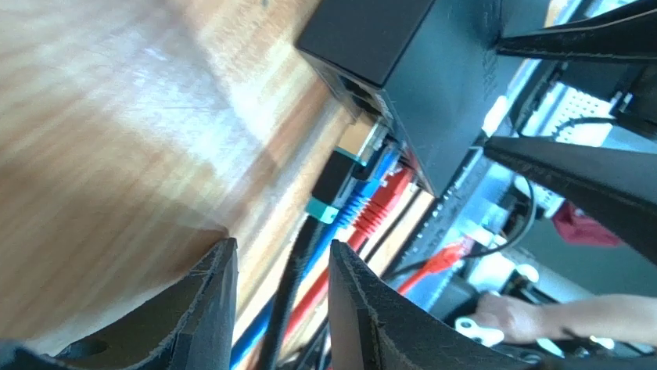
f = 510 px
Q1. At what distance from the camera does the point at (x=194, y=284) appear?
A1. 4.0 inches

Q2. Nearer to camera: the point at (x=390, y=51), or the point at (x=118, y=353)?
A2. the point at (x=118, y=353)

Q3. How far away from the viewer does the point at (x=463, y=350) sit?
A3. 3.0 inches

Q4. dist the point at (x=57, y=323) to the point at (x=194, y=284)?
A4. 1.2 inches

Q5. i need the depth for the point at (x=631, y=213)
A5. 6.2 inches

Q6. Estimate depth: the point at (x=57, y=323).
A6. 4.0 inches

